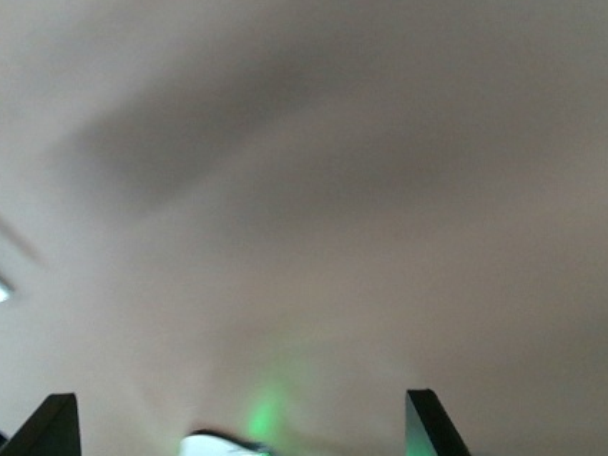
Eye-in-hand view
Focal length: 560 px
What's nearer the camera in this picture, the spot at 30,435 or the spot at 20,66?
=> spot at 30,435
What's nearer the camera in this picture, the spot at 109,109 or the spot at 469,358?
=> spot at 109,109
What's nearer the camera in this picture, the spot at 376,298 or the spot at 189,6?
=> spot at 189,6
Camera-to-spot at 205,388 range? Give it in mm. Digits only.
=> 839
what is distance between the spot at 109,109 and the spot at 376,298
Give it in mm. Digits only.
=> 332
